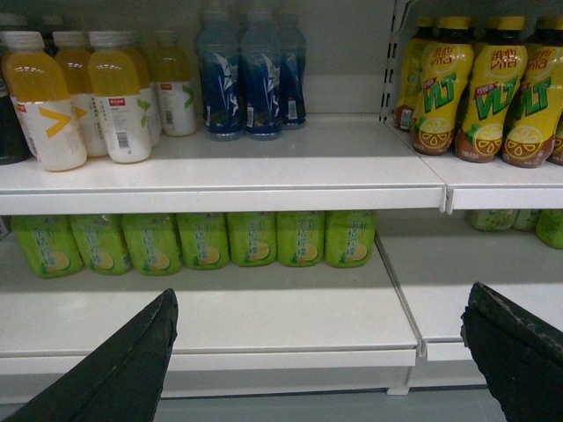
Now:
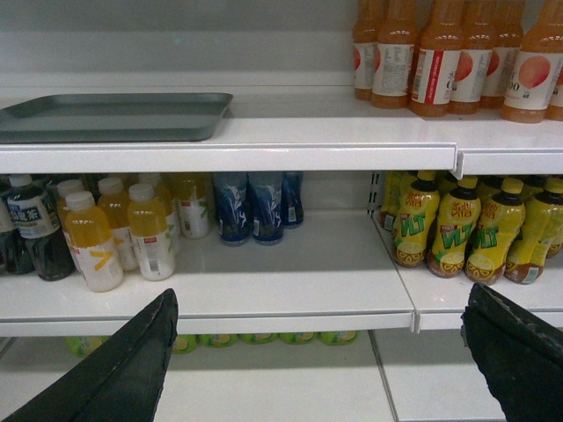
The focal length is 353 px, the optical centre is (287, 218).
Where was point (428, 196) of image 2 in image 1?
[460, 50]
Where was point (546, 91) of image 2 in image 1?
out of view
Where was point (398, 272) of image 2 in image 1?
[421, 158]
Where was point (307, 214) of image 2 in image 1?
[310, 118]
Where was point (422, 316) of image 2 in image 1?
[456, 191]
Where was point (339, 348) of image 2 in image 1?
[349, 270]
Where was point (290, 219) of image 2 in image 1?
[290, 116]
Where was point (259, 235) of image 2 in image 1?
[253, 127]
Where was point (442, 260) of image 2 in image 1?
[477, 136]
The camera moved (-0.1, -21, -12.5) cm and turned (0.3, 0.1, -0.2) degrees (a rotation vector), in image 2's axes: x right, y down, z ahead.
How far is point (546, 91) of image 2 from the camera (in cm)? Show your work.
Same point in image 1: out of view, so can't triangulate
Depth: about 54.9 cm
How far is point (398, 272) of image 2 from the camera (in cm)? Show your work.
Same point in image 1: (421, 158)
Lens distortion: small
Without the rotation = (421, 158) rotated by (-0.3, -0.1, 0.2) degrees = (420, 160)
Parallax in y = 160 - 272 = -112 px
Pixels from centre = 160 - 218 = -58 px
Depth = (focal length * move down - pixels from centre * move ahead) / parallax = (353 * (-21) - (-58) * (-12.5)) / (-112) = (-7413 - 725) / (-112) = -8138 / (-112) = 72.7 cm
